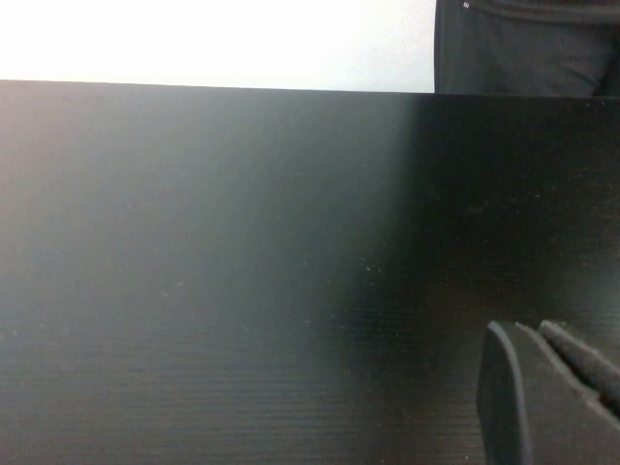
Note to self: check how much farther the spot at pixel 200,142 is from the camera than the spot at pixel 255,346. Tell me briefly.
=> 163mm.
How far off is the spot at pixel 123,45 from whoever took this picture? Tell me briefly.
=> Roughly 621mm.
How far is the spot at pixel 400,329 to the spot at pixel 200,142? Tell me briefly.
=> 252mm or so.
